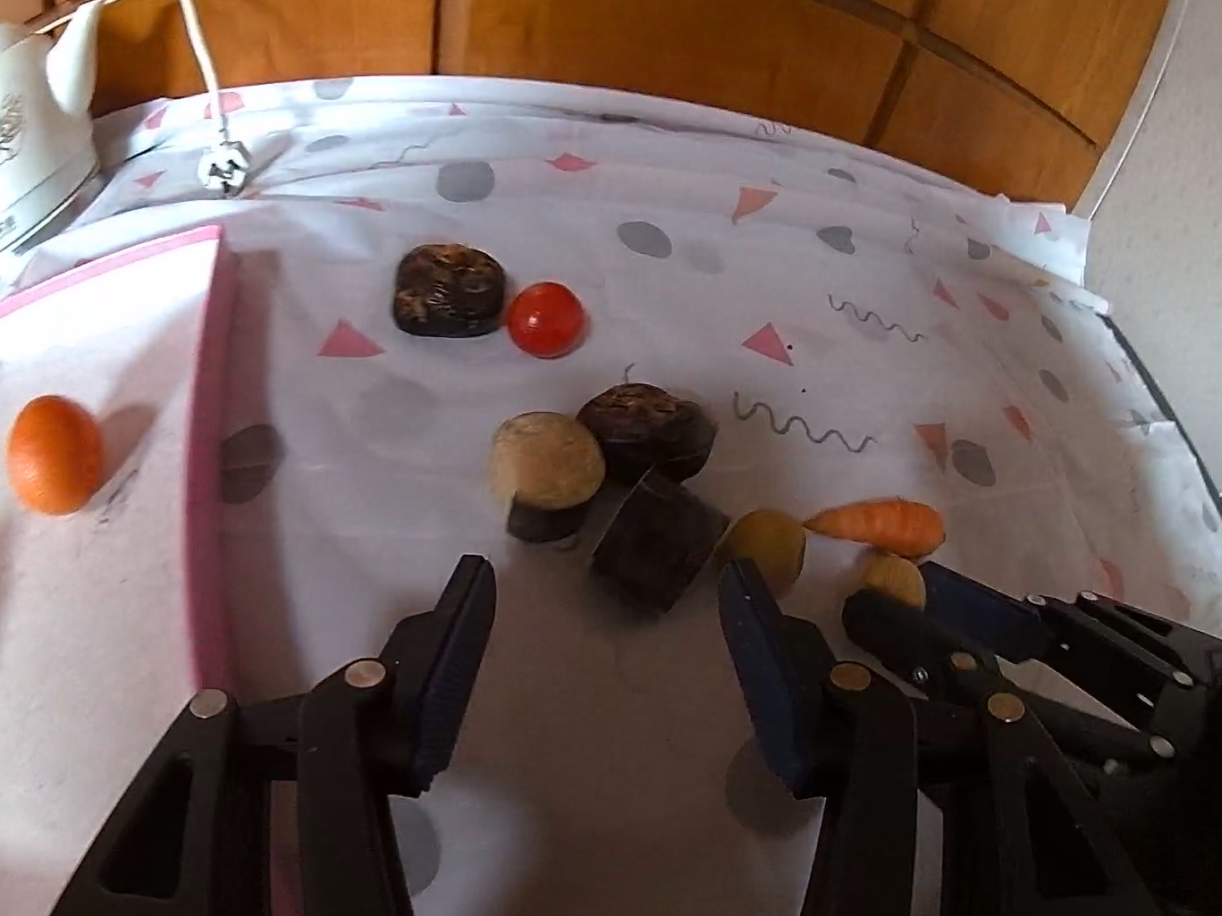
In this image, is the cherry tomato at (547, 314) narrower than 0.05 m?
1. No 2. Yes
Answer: 2
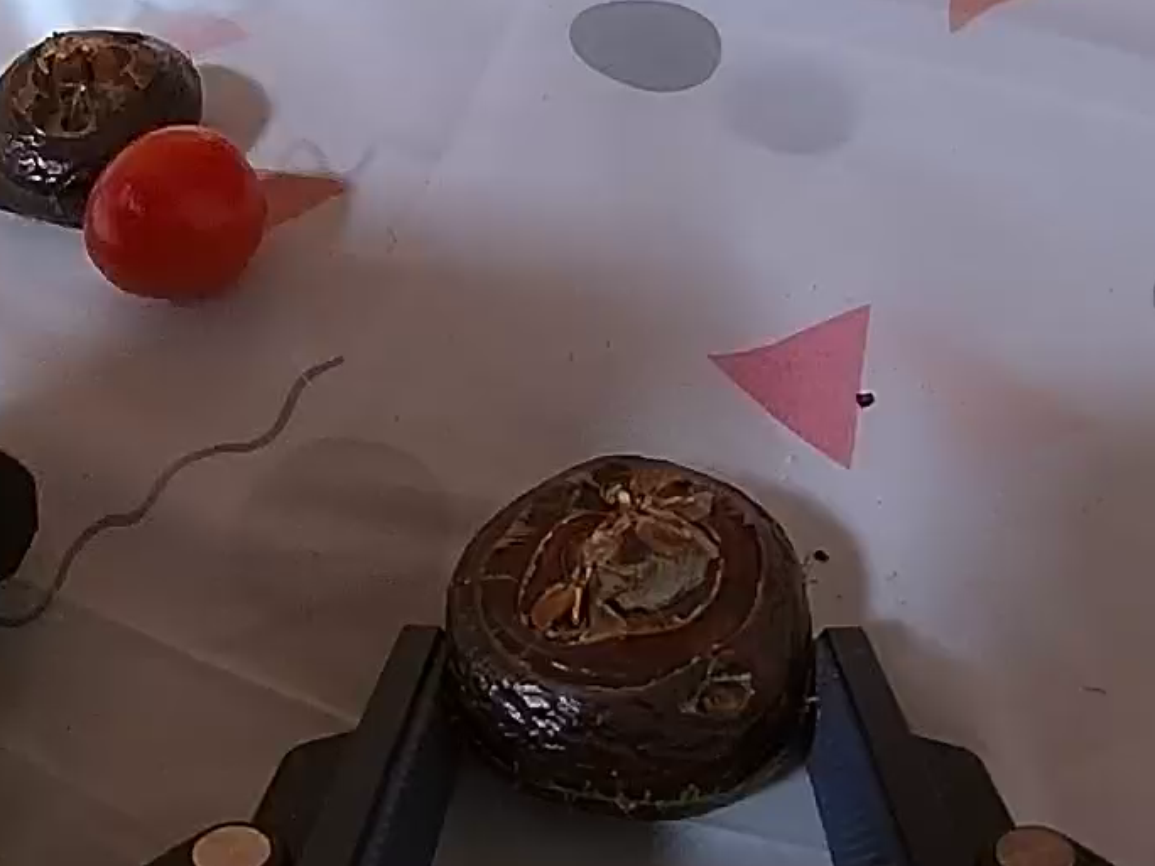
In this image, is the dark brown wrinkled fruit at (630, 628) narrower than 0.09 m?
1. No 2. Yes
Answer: 2
